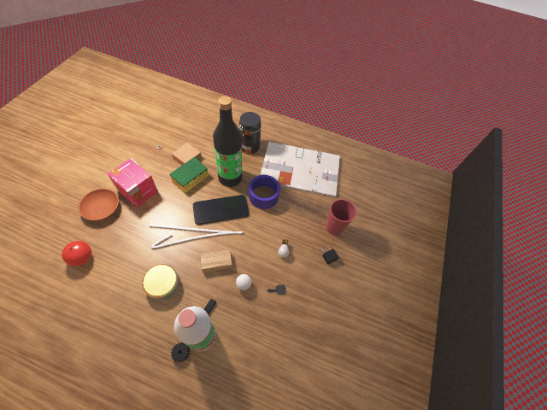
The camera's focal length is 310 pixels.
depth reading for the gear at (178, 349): 690 mm
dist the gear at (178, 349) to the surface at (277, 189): 486 mm
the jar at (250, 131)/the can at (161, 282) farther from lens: The jar
